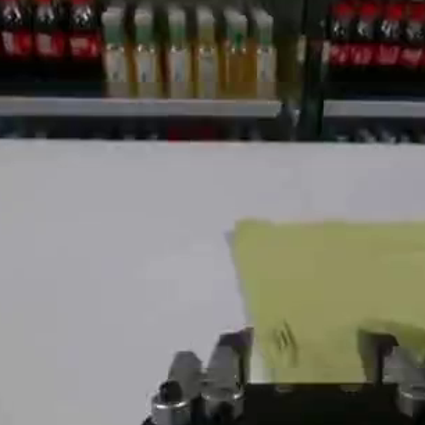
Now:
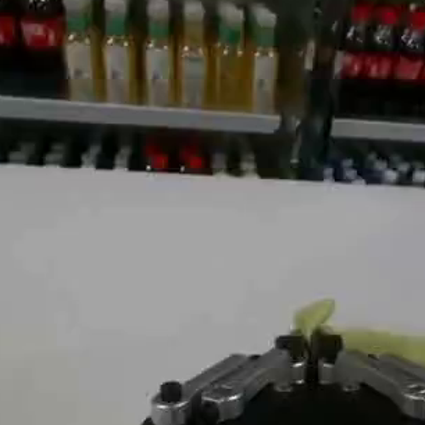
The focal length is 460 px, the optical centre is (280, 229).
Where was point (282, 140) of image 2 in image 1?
[284, 122]
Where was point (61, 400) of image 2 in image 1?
[157, 248]
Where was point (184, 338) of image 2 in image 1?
[218, 224]
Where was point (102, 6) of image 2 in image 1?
[132, 20]
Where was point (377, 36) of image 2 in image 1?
[359, 28]
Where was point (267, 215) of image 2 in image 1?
[268, 164]
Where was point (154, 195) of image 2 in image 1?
[190, 155]
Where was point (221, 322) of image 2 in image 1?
[239, 218]
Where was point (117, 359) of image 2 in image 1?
[182, 233]
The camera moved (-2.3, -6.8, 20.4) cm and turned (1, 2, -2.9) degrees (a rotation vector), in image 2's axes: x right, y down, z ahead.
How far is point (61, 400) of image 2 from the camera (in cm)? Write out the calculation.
Same point in image 1: (157, 248)
Lens distortion: small
Corrected for the turn = (157, 248) rotated by (-1, -2, 2.9) degrees = (139, 250)
Shift in y = 250 - 400 = -150 px
Pixels from centre = 250 - 229 = 21 px
Depth = (focal length * move down - pixels from centre * move ahead) / shift = (460 * (-6.8) - 21 * 20.4) / (-150) = (-3128 - 428.4) / (-150) = -3556.4 / (-150) = 23.7 cm
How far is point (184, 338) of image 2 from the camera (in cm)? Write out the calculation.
Same point in image 1: (218, 224)
Lens distortion: small
Corrected for the turn = (218, 224) rotated by (-1, -2, 2.9) degrees = (202, 228)
Shift in y = 228 - 338 = -110 px
Pixels from centre = 228 - 229 = -1 px
Depth = (focal length * move down - pixels from centre * move ahead) / shift = (460 * (-6.8) - (-1) * 20.4) / (-110) = (-3128 - (-20.4)) / (-110) = -3107.6 / (-110) = 28.3 cm
